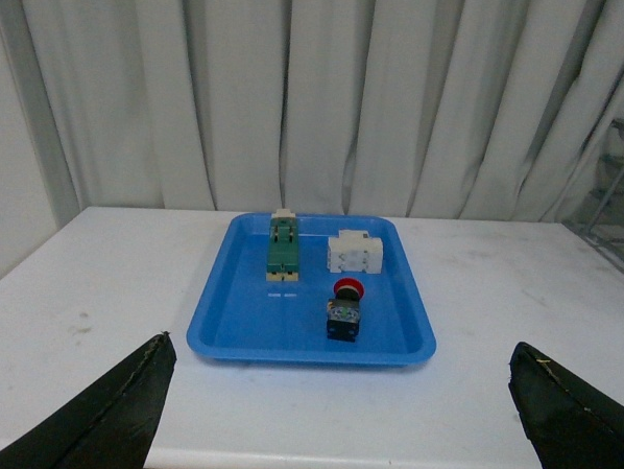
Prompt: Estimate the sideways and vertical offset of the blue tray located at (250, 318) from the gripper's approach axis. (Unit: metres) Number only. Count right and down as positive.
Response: -0.065, 0.254

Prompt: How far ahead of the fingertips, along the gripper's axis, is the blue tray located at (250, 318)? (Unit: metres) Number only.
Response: 0.320

